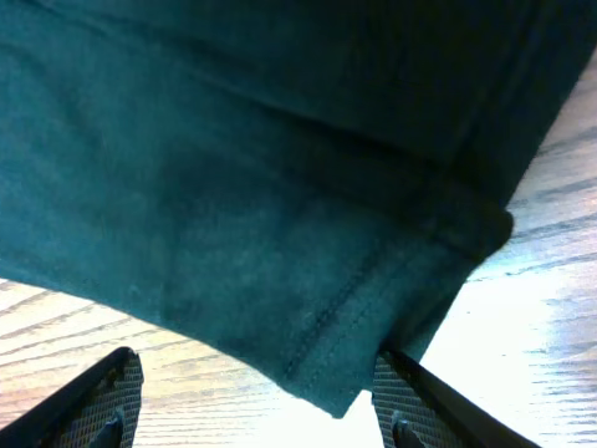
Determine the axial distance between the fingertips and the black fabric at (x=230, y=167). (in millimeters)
11 millimeters
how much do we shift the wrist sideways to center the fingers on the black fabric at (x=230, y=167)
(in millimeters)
Left by 5 millimeters
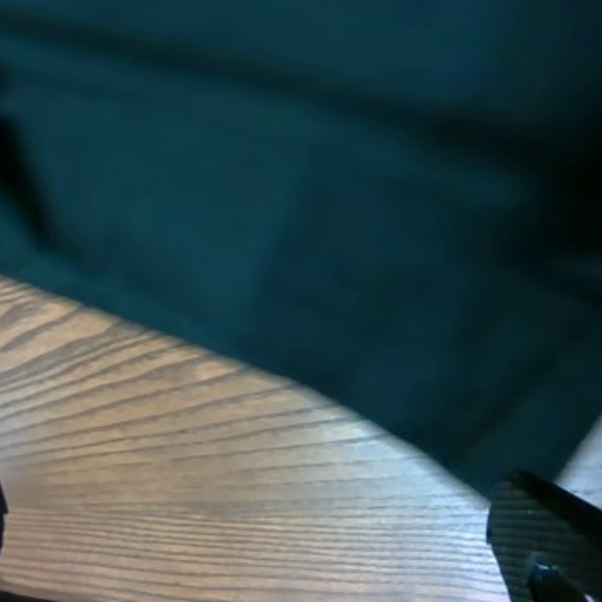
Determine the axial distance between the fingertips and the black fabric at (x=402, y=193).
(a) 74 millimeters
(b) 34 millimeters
a
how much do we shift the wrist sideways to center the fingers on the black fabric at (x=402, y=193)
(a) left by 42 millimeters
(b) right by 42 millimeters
b
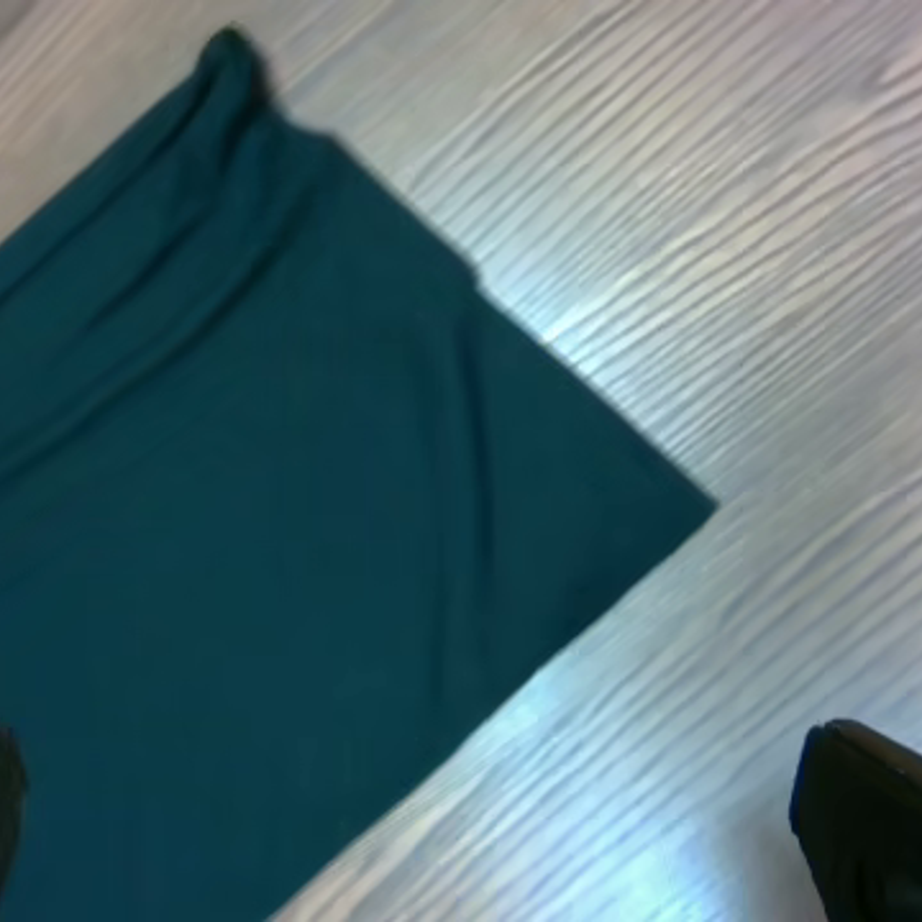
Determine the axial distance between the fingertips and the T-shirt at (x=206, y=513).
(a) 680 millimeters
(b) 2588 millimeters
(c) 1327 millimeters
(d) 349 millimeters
d
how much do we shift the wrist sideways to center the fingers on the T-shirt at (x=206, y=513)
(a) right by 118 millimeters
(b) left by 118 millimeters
b
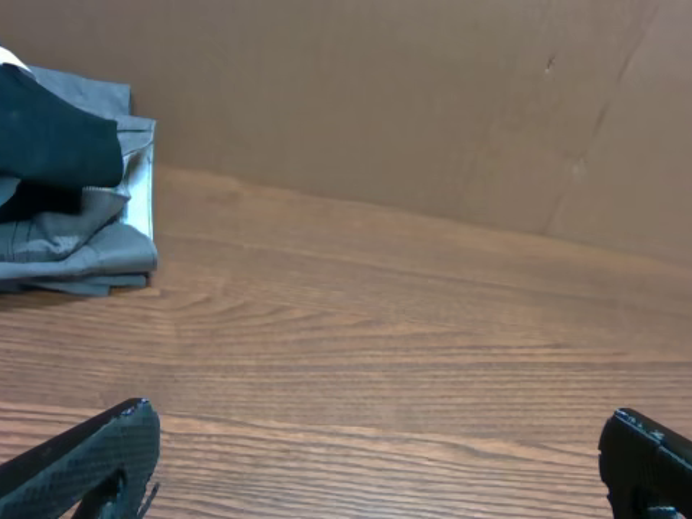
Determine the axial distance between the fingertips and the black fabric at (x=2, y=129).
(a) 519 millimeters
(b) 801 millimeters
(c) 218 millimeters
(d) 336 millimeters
c
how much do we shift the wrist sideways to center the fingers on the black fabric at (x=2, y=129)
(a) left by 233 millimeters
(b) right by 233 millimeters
a
